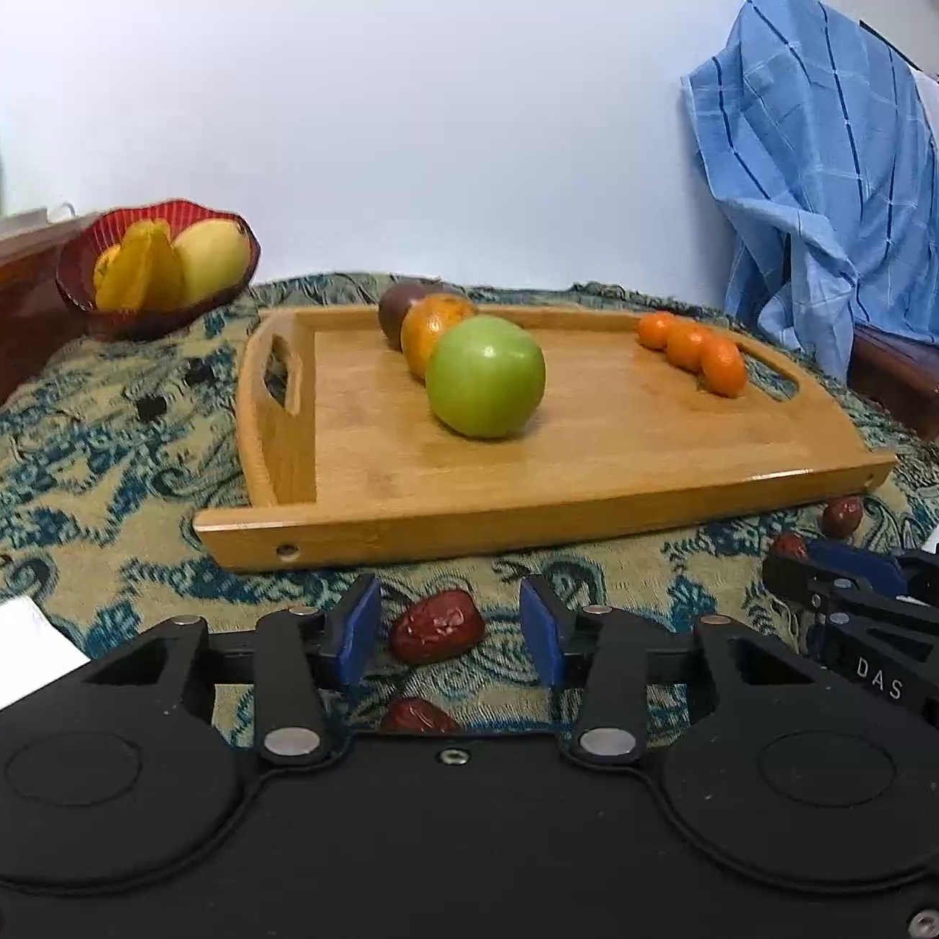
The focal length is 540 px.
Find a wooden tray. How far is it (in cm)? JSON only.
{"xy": [353, 474], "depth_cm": 23.7}
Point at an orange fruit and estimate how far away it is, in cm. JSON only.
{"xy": [722, 363], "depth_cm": 33.7}
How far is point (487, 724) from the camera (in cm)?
14.8
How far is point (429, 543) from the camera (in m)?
0.198
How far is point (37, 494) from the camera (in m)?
0.217
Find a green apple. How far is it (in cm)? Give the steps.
Pixel: (485, 370)
Opposite edges: (458, 433), (513, 323)
Apparent size = √((513 − 458)² + (433 − 323)²) = 123 px
Physical size ≈ 6.0 cm
Depth = focal length × physical size ÷ apparent size = 540 × 6.0 ÷ 123 = 26.3 cm
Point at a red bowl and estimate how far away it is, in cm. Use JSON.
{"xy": [80, 252], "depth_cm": 43.6}
